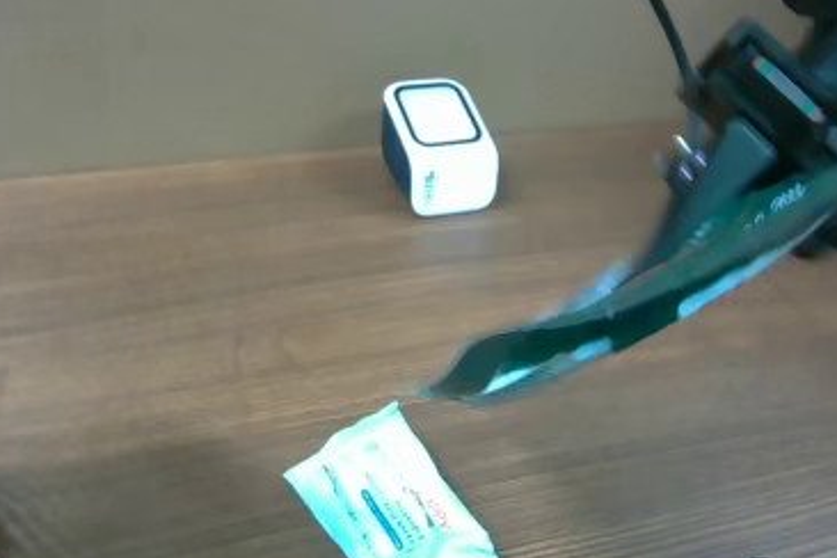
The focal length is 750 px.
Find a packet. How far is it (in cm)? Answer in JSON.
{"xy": [378, 495], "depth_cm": 41.3}
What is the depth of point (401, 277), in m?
0.633
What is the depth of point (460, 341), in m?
0.573
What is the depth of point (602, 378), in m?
0.553
